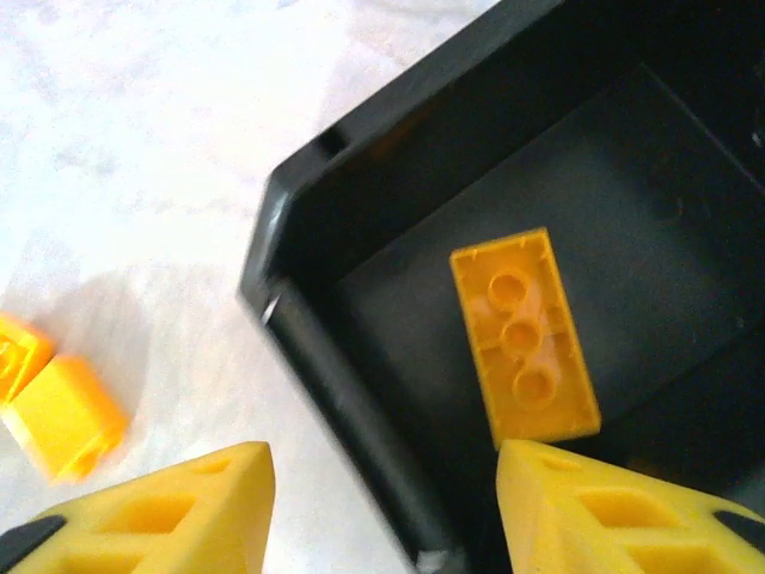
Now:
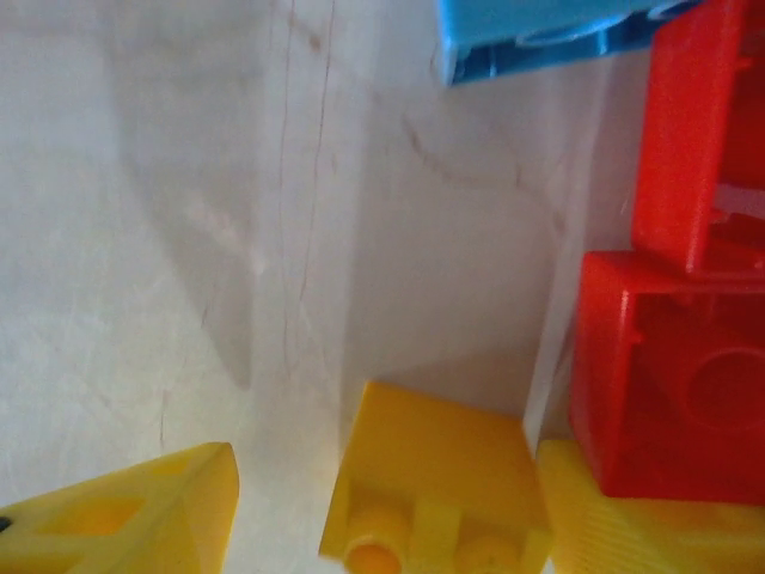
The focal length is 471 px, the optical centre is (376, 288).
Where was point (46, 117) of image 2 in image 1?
out of view
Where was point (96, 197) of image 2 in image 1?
out of view
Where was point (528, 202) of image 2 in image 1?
out of view
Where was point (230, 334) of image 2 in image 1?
out of view
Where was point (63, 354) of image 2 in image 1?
out of view
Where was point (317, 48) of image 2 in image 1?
out of view
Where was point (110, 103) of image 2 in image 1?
out of view
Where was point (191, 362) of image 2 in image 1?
out of view
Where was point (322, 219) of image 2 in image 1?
out of view
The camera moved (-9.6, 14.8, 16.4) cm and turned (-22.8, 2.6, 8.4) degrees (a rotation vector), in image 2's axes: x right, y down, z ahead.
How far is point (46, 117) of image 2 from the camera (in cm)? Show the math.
Same point in image 1: out of view, so can't triangulate
Estimated depth ≈ 8.5 cm
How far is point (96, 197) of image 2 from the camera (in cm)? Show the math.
Same point in image 1: out of view, so can't triangulate
Estimated depth ≈ 8.8 cm
